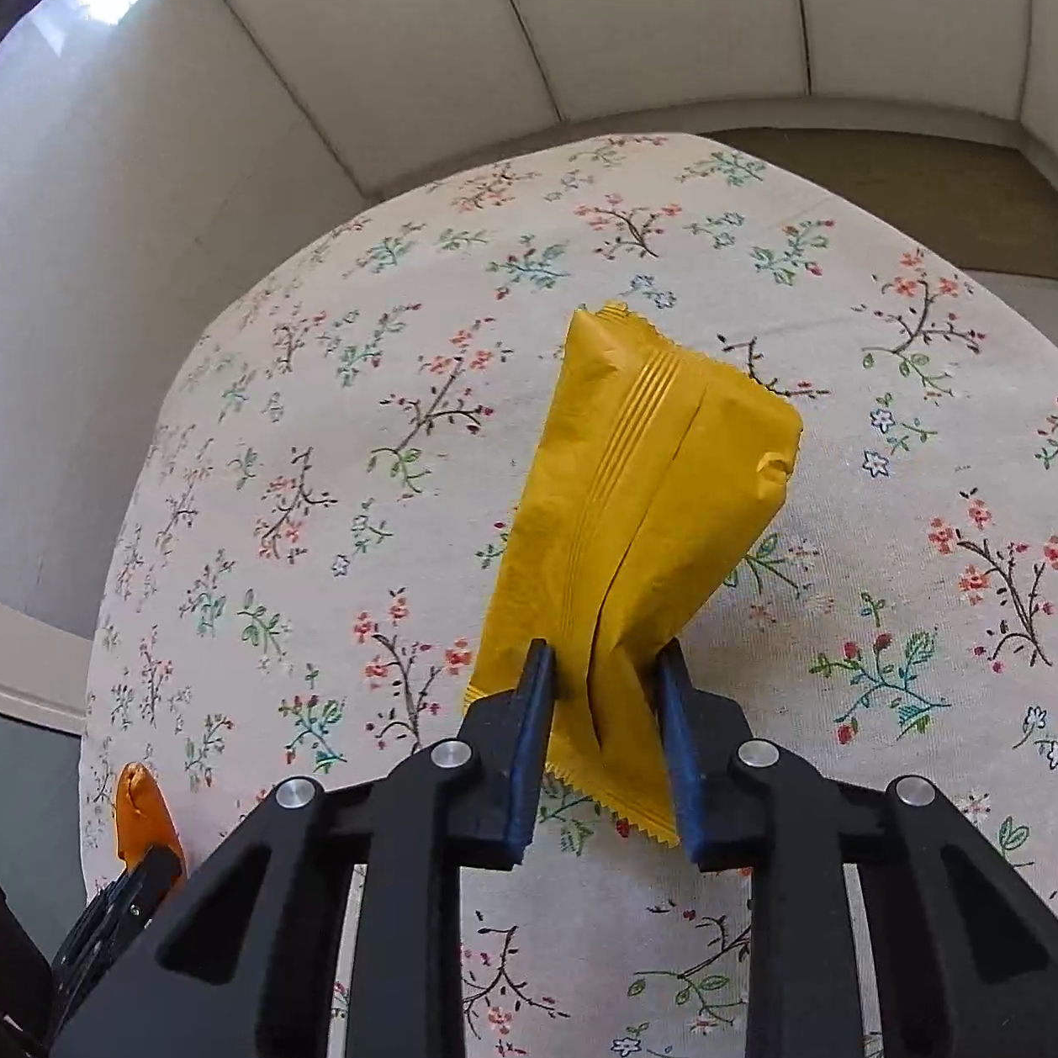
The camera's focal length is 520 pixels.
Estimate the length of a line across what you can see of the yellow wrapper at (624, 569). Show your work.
Physical size ~ 4.8 cm
Endpoints: (508, 538), (713, 593)
Size in pixels = sqrt((713 - 508)**2 + (593 - 538)**2) = 212 px
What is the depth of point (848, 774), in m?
0.119
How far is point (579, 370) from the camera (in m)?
0.111
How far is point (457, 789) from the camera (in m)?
0.070
